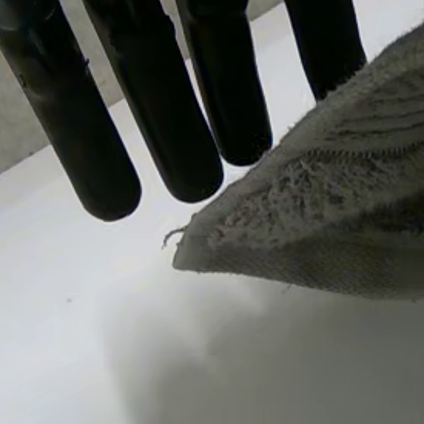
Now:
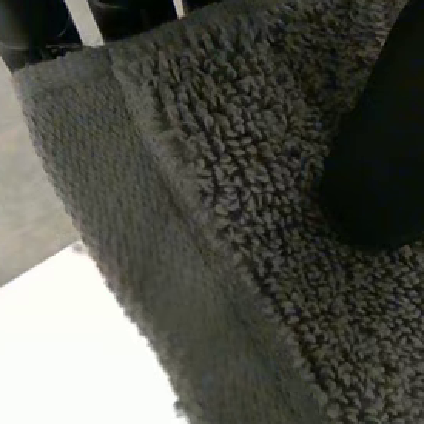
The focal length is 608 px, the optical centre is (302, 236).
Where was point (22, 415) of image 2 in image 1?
out of view
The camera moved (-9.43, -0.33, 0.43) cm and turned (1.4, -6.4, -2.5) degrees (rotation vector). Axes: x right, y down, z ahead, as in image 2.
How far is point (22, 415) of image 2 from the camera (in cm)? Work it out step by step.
Same point in image 1: out of view, so can't triangulate
Depth ≈ 37.1 cm
